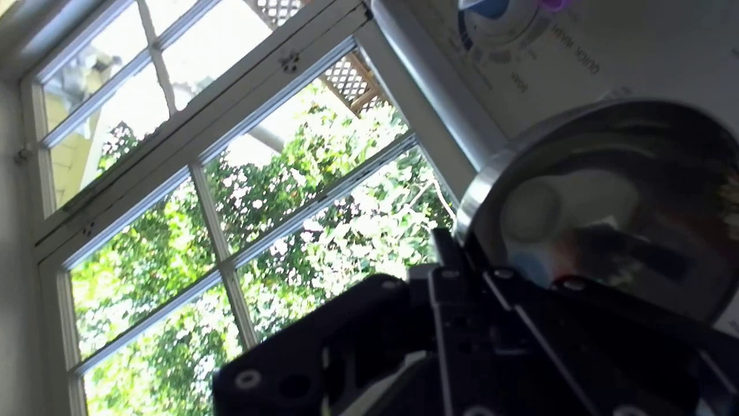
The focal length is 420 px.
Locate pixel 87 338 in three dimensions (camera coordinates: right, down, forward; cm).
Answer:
(-63.9, 28.9, 94.8)

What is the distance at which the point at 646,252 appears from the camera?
7.16 inches

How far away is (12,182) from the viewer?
3.736 feet

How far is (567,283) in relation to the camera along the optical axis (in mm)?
120

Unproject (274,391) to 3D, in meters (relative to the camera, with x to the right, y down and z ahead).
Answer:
(-0.019, 0.036, 0.084)

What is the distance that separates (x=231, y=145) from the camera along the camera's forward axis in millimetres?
910

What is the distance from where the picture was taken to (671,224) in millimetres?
176

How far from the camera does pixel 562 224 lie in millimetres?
194

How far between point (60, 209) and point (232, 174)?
0.485m

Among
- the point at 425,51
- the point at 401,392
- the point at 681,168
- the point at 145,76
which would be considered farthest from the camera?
the point at 145,76

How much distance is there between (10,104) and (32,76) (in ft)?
0.366

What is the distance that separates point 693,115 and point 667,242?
5.7 centimetres

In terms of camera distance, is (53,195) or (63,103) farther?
(63,103)

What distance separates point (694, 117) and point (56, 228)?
1231 millimetres

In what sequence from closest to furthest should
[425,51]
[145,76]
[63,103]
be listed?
[425,51]
[145,76]
[63,103]

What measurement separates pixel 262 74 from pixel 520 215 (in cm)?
79.4

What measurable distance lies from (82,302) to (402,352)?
1105mm

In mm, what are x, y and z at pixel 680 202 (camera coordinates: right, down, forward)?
(125, -3, 172)

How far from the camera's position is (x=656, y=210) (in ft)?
0.584

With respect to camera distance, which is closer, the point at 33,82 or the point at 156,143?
the point at 156,143

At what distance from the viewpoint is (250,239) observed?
0.833 meters

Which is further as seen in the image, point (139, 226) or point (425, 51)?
point (139, 226)

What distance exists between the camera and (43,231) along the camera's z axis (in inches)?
40.64
